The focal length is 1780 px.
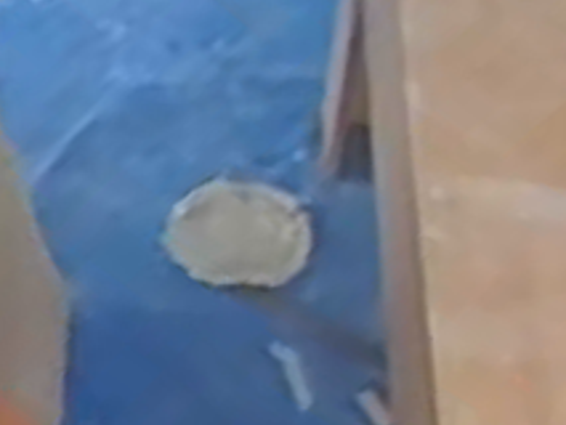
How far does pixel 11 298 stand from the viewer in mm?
2138

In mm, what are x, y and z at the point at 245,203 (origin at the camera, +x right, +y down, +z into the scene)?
(-52, -13, 2493)

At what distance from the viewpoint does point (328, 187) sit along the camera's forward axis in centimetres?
242.8

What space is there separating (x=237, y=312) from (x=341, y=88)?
339mm

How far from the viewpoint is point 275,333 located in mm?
2277

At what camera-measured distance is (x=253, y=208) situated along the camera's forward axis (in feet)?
8.12

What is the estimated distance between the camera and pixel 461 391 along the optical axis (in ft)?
4.62

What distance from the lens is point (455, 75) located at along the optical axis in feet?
5.47

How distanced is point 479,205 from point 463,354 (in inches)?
8.57

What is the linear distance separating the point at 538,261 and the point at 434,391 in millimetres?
218

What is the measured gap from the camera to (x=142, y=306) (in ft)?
7.53

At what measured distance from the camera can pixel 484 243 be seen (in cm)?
156.9

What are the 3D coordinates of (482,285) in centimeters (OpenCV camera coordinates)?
(16.9, 6.2, 151.1)

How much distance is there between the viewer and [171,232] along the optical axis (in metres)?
2.47

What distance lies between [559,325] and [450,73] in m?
0.29

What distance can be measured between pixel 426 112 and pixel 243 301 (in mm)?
745

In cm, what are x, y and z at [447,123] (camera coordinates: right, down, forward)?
(15.3, -8.3, 166.7)
